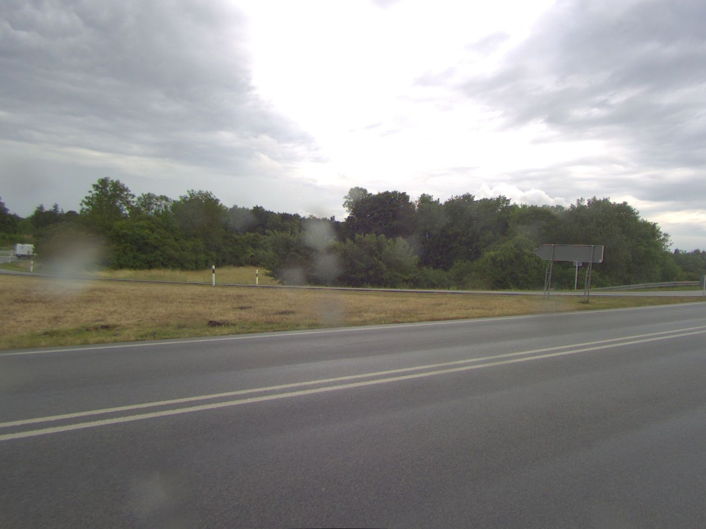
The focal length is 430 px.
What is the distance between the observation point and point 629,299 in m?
20.3

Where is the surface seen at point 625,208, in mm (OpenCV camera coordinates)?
(34230, -6726, 55572)

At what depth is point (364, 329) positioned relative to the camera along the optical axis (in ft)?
32.1

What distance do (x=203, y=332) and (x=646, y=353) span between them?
330 inches

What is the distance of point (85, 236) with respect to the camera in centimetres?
5405

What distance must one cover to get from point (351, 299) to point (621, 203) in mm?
51147

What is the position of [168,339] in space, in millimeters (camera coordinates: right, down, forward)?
(-3523, 1369, 8189)

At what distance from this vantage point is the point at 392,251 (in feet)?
159

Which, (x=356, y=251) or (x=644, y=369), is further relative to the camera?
(x=356, y=251)

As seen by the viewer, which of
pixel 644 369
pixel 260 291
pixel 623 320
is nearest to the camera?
pixel 644 369

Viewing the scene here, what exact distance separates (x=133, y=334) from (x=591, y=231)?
50353mm

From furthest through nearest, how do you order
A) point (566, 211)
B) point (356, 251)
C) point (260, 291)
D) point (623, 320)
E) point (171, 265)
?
point (171, 265) → point (566, 211) → point (356, 251) → point (260, 291) → point (623, 320)

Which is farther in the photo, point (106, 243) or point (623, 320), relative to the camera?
point (106, 243)

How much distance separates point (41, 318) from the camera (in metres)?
10.2

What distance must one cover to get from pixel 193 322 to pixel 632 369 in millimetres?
9354

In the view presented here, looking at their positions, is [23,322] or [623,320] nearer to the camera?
[23,322]

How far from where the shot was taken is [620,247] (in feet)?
159

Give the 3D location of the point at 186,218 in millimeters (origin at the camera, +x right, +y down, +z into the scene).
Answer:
(-27760, -7250, 71622)

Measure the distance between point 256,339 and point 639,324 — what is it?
32.4 feet

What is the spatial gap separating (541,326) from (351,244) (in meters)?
36.7

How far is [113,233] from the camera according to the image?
55.4m

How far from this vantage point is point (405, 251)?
48.1 metres

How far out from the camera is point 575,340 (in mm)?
8674
